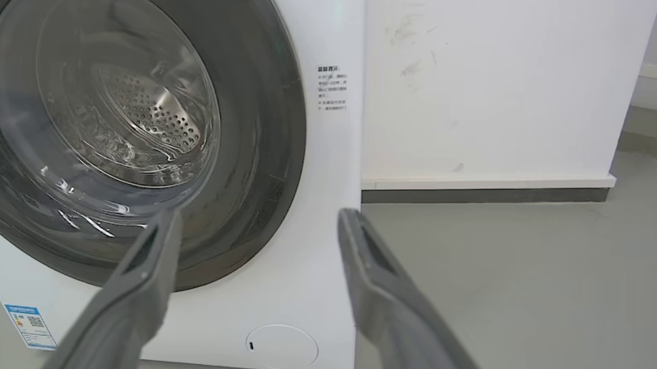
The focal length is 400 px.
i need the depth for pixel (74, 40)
0.44 m.
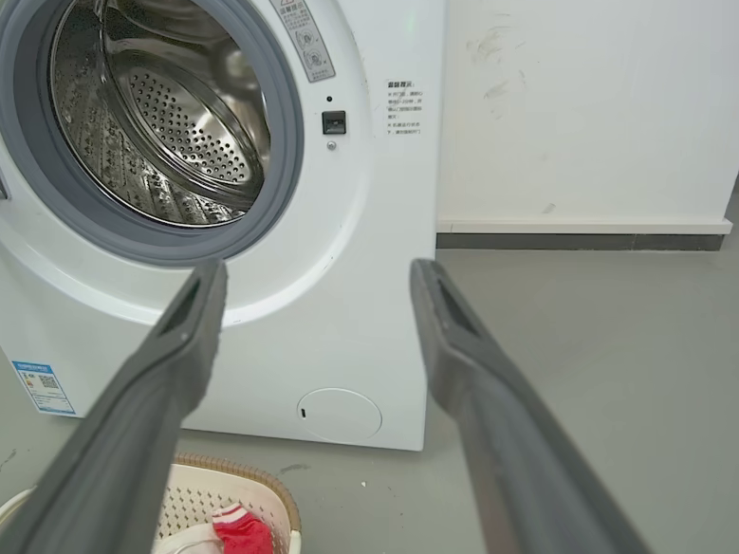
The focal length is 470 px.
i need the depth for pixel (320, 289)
0.53 m.
